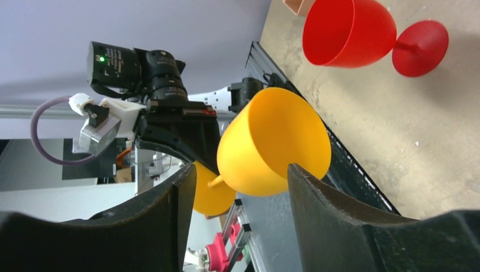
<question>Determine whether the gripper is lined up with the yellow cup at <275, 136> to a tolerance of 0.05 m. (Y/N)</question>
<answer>Y</answer>
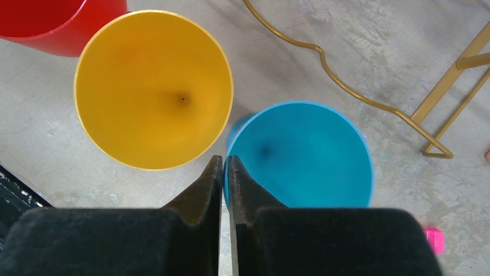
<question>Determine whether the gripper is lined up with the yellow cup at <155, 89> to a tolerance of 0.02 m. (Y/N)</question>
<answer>N</answer>
